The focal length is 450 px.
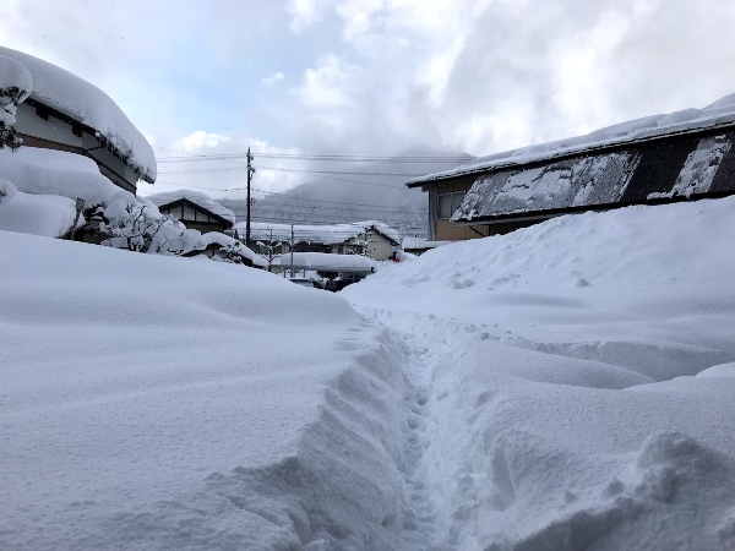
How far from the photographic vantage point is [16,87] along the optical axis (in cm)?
700

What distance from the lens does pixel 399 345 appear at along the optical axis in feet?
22.5

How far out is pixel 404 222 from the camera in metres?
68.2

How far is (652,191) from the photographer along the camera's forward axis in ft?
38.1

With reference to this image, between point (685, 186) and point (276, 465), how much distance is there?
1278 cm

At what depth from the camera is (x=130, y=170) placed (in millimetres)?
17953

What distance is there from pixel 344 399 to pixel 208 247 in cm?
2111

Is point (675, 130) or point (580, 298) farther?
point (675, 130)

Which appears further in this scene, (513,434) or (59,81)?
(59,81)

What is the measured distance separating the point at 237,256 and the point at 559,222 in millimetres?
14251

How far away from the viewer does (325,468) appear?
210 centimetres

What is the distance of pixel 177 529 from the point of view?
147 centimetres

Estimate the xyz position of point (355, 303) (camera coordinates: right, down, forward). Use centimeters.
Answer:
(-34, 81, 1318)

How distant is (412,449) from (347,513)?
146 cm

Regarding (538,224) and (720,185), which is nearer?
(720,185)

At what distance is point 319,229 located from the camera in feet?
150

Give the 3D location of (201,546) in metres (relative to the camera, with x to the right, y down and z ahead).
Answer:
(-0.53, 0.87, 1.44)

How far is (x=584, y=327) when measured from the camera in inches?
236

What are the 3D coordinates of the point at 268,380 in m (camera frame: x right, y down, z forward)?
(-0.68, 0.73, 3.11)

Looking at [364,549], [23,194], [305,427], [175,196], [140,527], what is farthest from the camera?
[175,196]

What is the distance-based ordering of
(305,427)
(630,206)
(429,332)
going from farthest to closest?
1. (630,206)
2. (429,332)
3. (305,427)

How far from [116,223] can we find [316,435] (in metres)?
11.7

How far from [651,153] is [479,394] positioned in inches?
477
